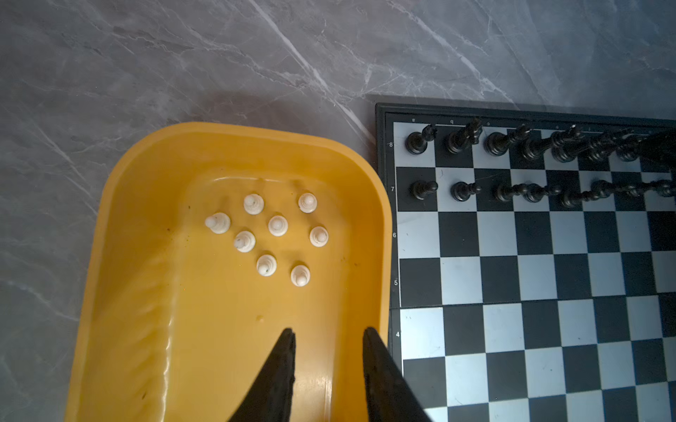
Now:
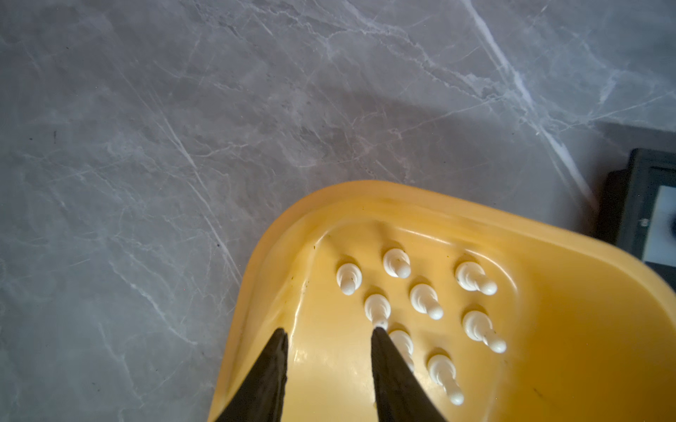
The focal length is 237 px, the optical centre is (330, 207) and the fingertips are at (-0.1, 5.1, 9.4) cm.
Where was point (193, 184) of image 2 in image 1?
[71, 176]
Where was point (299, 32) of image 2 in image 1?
[156, 51]
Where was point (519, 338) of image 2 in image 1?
[346, 239]
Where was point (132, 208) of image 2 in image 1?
[5, 208]
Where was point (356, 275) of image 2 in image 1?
[224, 220]
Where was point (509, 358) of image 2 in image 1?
[345, 255]
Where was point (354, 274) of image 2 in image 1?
[223, 219]
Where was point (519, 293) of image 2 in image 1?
[340, 208]
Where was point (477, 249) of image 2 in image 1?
[308, 183]
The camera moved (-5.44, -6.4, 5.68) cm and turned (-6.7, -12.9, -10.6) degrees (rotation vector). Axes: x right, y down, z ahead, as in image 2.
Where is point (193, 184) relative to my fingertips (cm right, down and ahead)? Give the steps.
In image 1: (71, 176)
Lens distortion: small
With the camera's turn undone = (71, 176) rotated by (6.7, 12.9, 10.6) degrees = (171, 120)
Parallax in y = 120 − 184 = -64 px
Pixels from centre = 120 − 207 = -87 px
Depth = (focal length × move down − pixels from centre × move ahead) ÷ parallax = (237 × (-6.4) − (-87) × 5.68) ÷ (-64) = (-1516.8 − (-494.16)) ÷ (-64) = -1022.64 ÷ (-64) = 16.0 cm
Right of the camera = (x − centre x) × depth ÷ focal length = (193 − 330) × 16.0 ÷ 237 = -9.2 cm
Down from the camera = (y − centre y) × depth ÷ focal length = (184 − 207) × 16.0 ÷ 237 = -1.6 cm
From the fingertips = (right, down, depth) − fingertips = (-9.2, -1.6, 16.0) − (-0.1, 5.1, 9.4) = (-9.1, -6.7, 6.6) cm
Is that point where the fingertips would close? no
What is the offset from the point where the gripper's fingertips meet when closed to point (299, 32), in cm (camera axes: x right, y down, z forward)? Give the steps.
In image 1: (156, 51)
Lens distortion: small
With the camera's turn undone = (156, 51) rotated by (6.7, 12.9, 10.6) degrees = (247, 5)
Parallax in x = 247 − 299 = -52 px
Pixels from centre = 247 − 330 = -83 px
Depth = (focal length × move right − pixels from centre × move ahead) ÷ parallax = (237 × (-5.44) − (-83) × 5.68) ÷ (-52) = (-1289.28 − (-471.44)) ÷ (-52) = -817.84 ÷ (-52) = 15.7 cm
Right of the camera ≈ -2.0 cm
Down from the camera ≈ -10.8 cm
From the fingertips = (right, down, depth) − fingertips = (-2.0, -10.8, 15.7) − (-0.1, 5.1, 9.4) = (-1.9, -15.9, 6.3) cm
Is that point where the fingertips would close? no
